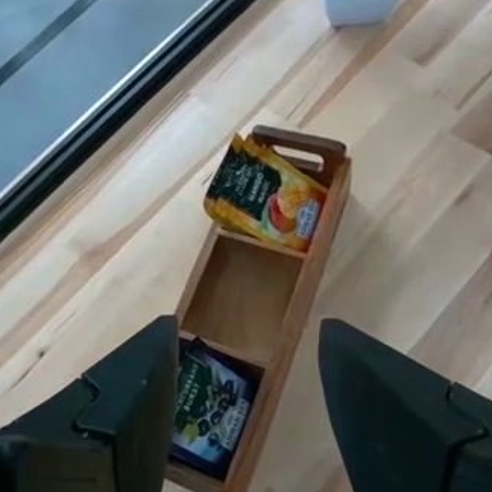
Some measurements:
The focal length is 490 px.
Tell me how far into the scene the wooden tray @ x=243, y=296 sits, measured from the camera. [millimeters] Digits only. 373
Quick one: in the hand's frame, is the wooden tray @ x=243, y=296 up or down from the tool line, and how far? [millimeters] down 100
